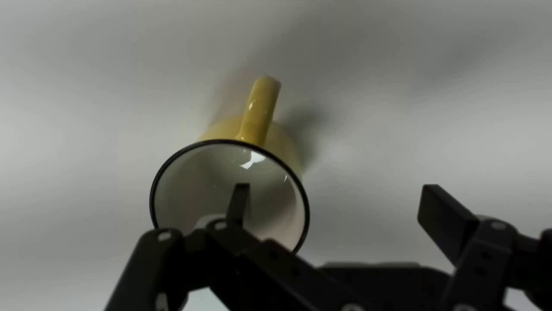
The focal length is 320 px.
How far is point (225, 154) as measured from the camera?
0.263 m

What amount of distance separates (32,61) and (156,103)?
0.101 meters

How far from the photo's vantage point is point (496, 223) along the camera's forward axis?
11.6 centimetres

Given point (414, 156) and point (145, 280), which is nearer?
point (145, 280)

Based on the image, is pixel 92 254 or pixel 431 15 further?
pixel 92 254

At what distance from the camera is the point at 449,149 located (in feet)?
0.816

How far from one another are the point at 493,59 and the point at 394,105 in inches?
2.80

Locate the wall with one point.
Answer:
[284,147]

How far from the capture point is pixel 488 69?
0.224 meters

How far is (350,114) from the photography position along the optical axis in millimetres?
244

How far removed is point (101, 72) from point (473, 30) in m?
0.274

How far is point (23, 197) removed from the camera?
0.299 metres

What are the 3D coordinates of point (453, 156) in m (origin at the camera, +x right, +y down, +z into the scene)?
(0.139, -0.001, 0.251)

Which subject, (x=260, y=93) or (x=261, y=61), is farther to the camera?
(x=261, y=61)

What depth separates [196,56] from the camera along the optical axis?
237 millimetres

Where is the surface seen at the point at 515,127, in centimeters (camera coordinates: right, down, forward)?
(17.9, -2.2, 23.8)

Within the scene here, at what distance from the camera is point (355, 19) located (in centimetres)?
21.9

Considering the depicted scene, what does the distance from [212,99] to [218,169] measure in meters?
0.058

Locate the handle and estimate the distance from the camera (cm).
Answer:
[261,107], 18.3 cm
